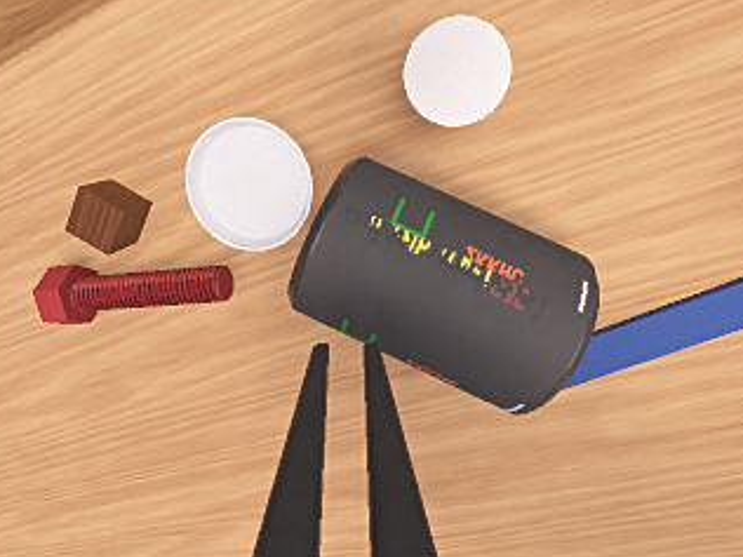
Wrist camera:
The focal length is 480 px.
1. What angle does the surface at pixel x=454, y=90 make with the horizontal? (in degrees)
Approximately 0°
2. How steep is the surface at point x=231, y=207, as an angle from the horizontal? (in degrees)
Approximately 0°
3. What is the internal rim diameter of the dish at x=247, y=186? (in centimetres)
Approximately 6 centimetres
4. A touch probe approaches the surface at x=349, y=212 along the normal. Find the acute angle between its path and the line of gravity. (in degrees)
Approximately 35°
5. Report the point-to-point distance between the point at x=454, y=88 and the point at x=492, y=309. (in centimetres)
Approximately 9 centimetres
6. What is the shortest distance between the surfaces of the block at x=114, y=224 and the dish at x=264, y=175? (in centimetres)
Approximately 3 centimetres
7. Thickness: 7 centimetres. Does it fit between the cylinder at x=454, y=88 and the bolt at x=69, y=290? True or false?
True
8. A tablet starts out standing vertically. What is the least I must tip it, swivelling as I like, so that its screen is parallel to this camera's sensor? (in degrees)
Approximately 69°
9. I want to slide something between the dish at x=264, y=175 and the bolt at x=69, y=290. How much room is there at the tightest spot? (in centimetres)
Approximately 1 centimetre
